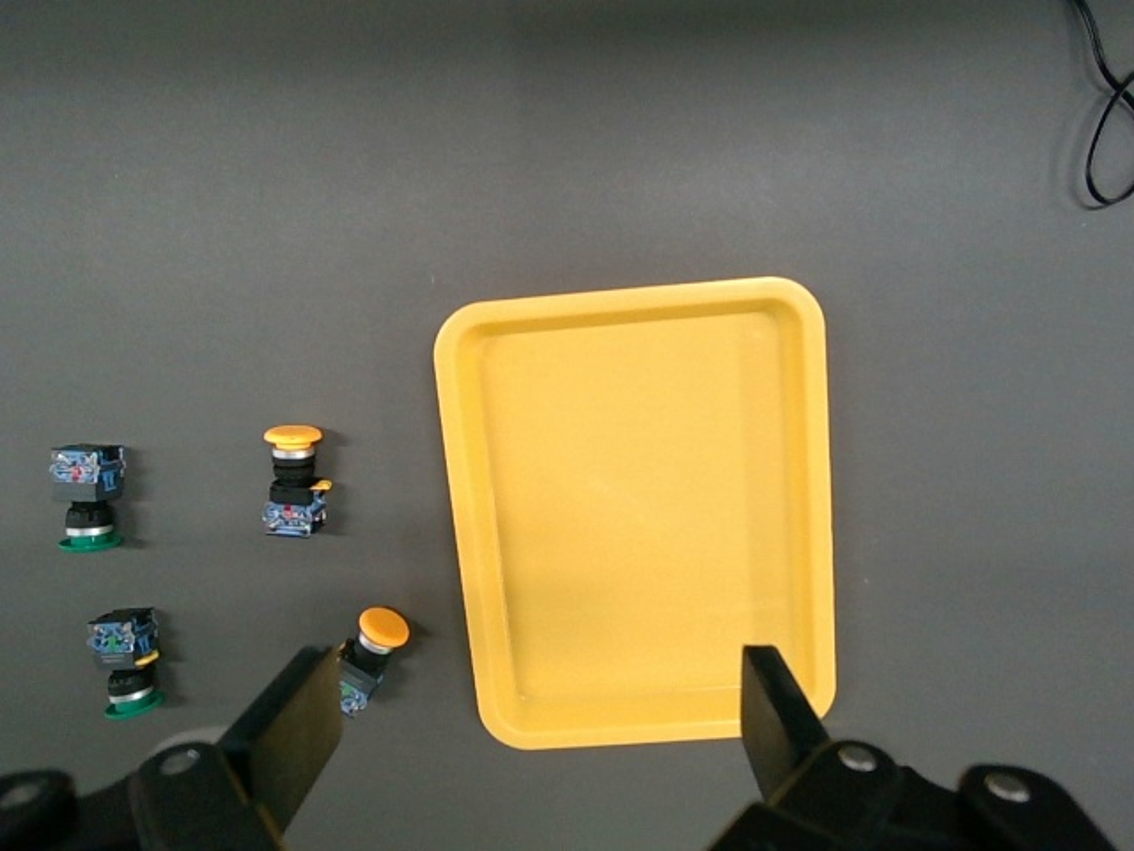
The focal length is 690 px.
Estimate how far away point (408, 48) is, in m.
0.47
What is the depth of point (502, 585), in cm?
52.2
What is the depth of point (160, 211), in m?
0.49
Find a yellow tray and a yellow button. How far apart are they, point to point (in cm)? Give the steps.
Yellow tray: pixel (640, 460), depth: about 50.3 cm
Yellow button: pixel (383, 628), depth: about 51.4 cm
Gap in the image plane: about 23.0 cm
Depth gap = 51.4 - 50.3 = 1.1 cm
Distance = sqrt(gap in the image plane^2 + depth gap^2) = sqrt(23.0^2 + 1.1^2) = 23.0 cm
